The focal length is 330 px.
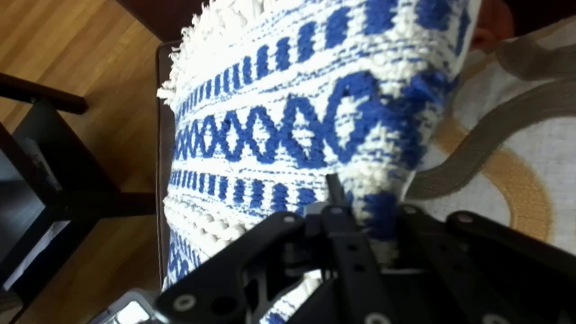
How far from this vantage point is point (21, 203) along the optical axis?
0.69 meters

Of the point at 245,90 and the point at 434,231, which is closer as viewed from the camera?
the point at 434,231

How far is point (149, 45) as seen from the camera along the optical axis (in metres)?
1.20

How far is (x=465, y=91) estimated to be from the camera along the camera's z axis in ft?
0.75

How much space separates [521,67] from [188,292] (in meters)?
0.23

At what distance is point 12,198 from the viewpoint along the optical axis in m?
0.69

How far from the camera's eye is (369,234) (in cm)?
12.4

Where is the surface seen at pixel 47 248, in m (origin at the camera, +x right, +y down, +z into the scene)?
(-0.626, 0.220, 0.852)

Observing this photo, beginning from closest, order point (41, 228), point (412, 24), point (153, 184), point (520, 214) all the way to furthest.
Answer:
point (412, 24) < point (520, 214) < point (41, 228) < point (153, 184)

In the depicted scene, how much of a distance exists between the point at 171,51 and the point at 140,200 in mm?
510

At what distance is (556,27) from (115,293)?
1.34 m

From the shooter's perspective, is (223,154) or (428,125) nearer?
(428,125)

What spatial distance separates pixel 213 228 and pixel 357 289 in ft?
0.60

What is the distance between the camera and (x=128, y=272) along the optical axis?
1151 millimetres

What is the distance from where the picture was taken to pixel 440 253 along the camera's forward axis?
3.74 inches

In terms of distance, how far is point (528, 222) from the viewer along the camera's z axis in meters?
0.20

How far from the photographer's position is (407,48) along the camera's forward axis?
0.12 metres

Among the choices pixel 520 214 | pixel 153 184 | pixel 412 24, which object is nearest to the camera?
pixel 412 24

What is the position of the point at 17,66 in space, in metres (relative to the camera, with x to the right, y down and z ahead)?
(-1.125, -0.398, 1.361)

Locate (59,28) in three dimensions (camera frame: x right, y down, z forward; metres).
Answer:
(-0.920, -0.538, 1.318)

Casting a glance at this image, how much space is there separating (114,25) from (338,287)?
1455 millimetres

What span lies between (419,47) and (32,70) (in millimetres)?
1661
